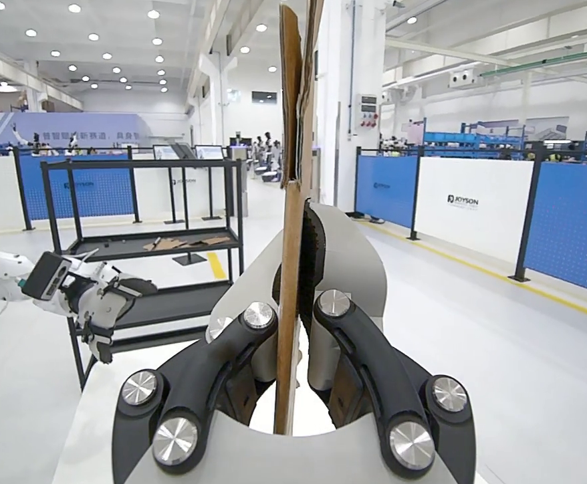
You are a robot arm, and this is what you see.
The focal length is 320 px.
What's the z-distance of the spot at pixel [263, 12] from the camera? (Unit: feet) 15.6
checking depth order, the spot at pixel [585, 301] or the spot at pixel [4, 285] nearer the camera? spot at pixel [4, 285]
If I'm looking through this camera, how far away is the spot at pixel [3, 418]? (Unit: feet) 4.2
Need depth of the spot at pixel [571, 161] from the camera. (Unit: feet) 8.0
